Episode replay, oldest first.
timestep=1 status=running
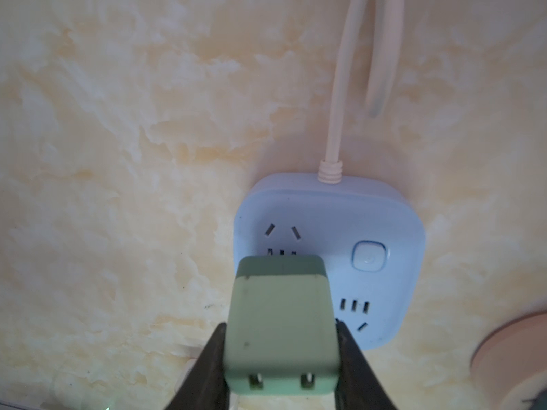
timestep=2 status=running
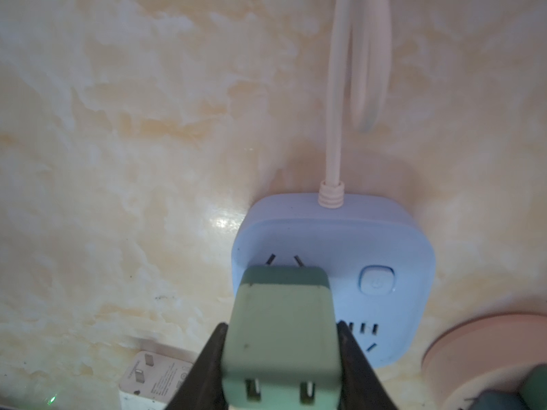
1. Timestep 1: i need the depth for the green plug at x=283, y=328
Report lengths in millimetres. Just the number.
81
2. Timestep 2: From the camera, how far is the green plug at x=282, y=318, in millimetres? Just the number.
85
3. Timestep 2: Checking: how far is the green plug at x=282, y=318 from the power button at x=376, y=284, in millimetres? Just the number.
52
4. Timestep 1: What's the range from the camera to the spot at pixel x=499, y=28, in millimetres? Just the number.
95
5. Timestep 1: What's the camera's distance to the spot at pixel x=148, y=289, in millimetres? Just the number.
198
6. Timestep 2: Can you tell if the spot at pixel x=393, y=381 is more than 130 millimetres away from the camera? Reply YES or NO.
YES
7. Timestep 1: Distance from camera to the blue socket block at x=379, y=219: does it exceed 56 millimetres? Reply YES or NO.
YES
